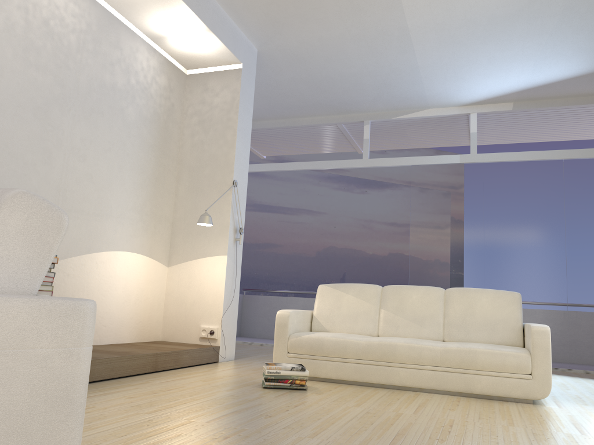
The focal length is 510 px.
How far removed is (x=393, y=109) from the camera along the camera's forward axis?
764 centimetres

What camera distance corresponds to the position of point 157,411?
2.74m

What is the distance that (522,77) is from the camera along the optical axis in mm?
6406

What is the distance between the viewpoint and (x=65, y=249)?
4.22m

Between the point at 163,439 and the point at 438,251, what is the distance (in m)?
5.62

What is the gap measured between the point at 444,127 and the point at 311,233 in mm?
5310

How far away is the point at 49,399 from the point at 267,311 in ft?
26.3

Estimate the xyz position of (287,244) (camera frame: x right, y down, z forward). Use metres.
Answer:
(-0.23, 0.52, 12.38)

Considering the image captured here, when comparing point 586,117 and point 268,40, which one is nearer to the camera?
point 268,40

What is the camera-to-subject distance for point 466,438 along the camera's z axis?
254cm

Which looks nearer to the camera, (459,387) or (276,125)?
(459,387)

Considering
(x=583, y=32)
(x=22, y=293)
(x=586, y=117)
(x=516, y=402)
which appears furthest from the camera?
(x=586, y=117)

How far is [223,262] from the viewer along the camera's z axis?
5369 mm

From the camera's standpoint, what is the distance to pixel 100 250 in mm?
4606

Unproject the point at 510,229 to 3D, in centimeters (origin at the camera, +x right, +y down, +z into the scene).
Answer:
(287, 9, 691)

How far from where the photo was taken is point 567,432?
9.23ft

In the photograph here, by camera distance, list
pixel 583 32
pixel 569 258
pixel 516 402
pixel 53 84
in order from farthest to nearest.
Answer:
pixel 569 258 → pixel 583 32 → pixel 53 84 → pixel 516 402

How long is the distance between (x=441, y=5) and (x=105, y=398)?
14.8 ft

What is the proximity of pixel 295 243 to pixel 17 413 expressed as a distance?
1138cm

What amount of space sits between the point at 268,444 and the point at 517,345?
9.33ft

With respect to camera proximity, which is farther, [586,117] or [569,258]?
[586,117]

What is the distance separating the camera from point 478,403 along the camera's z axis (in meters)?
3.60

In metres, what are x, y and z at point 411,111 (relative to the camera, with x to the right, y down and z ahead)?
(1.70, -1.65, 7.63)
